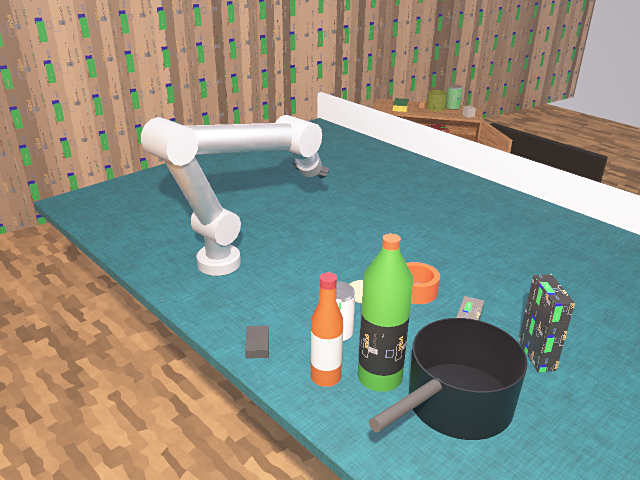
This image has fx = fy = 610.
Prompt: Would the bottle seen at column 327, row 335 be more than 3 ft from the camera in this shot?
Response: yes

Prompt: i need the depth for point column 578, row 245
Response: about 5.4 ft

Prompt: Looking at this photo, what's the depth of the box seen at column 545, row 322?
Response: about 3.8 ft

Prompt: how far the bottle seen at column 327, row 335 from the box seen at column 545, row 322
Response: about 1.4 ft

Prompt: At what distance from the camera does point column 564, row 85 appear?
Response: about 18.7 ft

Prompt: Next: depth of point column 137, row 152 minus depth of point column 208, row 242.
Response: about 7.2 ft

